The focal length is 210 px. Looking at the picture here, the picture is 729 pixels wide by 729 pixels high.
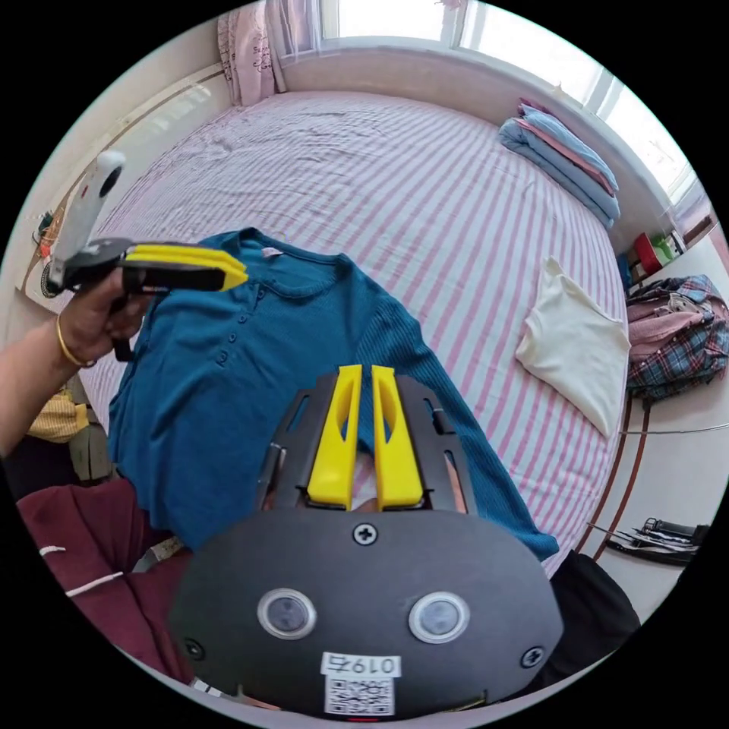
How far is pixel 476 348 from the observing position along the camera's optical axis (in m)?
0.289

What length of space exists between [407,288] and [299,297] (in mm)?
164

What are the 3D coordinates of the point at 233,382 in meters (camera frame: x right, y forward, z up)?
(-0.200, 0.281, -0.019)

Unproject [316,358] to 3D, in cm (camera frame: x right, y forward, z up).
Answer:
(-7.0, 28.8, 1.6)

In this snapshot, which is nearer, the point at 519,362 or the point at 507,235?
the point at 519,362

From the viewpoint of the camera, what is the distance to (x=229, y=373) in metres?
0.283

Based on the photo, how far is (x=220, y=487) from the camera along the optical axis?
0.255 meters

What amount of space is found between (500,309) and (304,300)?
0.312 meters

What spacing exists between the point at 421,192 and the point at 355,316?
0.324 meters

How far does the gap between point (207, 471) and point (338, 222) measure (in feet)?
1.574

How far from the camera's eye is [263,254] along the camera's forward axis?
0.299m

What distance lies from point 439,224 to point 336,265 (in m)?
0.212

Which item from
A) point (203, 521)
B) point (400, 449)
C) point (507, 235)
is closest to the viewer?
point (400, 449)

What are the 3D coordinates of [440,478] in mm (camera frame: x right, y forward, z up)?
(24, 62, -35)

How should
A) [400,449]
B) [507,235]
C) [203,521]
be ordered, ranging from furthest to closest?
[507,235] > [203,521] > [400,449]

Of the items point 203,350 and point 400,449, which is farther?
point 203,350

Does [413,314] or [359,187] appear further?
[359,187]

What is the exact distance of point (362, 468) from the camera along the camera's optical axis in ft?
0.856

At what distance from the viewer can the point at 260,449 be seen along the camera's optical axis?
26.7 centimetres

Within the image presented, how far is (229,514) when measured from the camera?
0.247 meters

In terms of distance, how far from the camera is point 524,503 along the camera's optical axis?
0.762 ft

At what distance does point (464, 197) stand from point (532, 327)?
0.325 metres

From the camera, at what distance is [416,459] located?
0.069 meters
